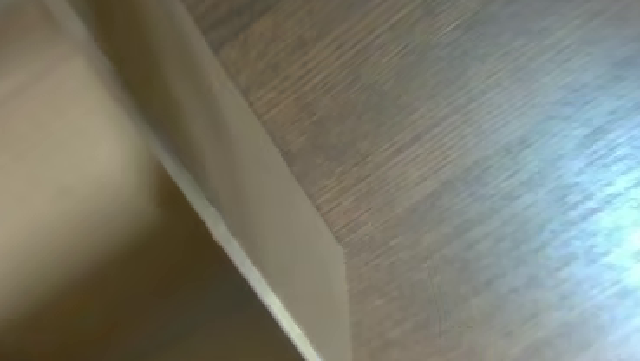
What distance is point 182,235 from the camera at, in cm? 25.3
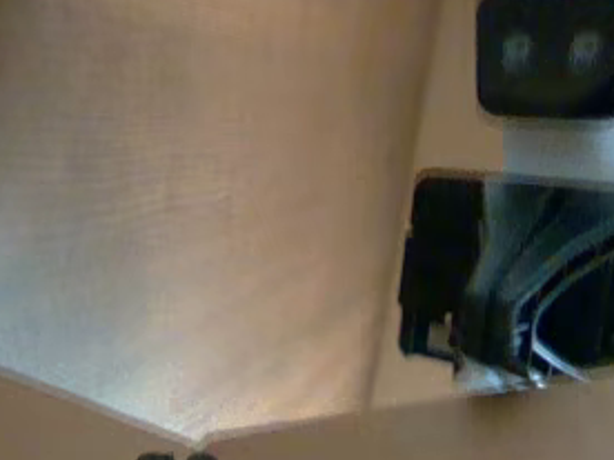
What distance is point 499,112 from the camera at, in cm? 23.0
